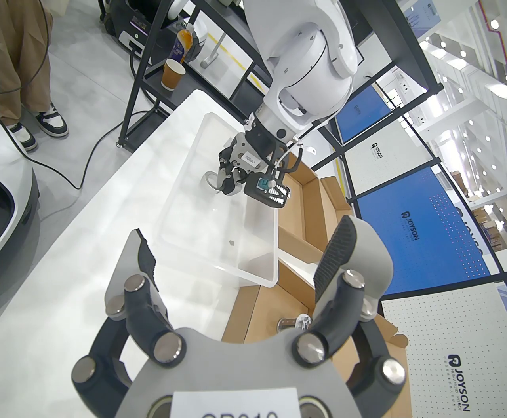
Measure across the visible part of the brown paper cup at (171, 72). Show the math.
Actual size ≈ 11.4 cm
Opposite edges: (162, 86), (178, 62)
Apparent size = sqrt((178 - 162)^2 + (86 - 62)^2) = 29 px
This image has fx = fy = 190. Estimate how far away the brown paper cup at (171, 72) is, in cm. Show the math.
Distance = focal length * actual size / apparent size = 190 * 11.4 / 29 = 74.7 cm
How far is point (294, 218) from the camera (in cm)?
55.4
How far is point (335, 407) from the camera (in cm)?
4.4
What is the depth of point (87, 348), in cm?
19.9
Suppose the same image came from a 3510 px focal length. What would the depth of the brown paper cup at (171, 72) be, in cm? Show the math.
Distance = focal length * actual size / apparent size = 3510 * 11.4 / 29 = 1379.8 cm
